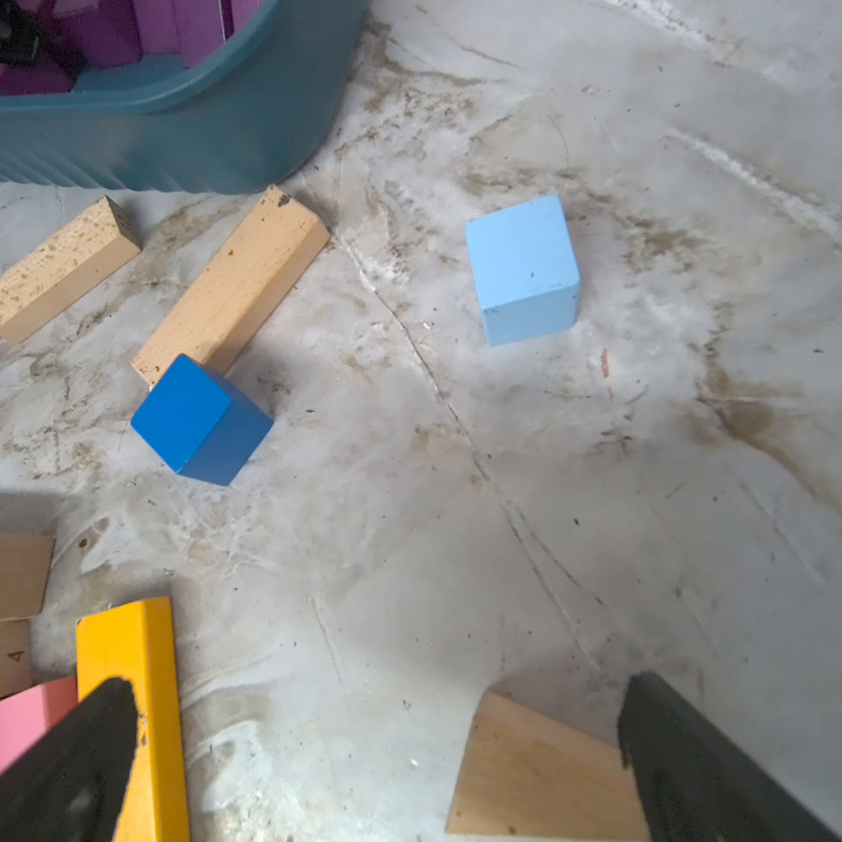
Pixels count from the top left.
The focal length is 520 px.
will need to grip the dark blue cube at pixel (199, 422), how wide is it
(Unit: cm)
4.0 cm.

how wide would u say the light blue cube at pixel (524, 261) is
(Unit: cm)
2.9 cm.

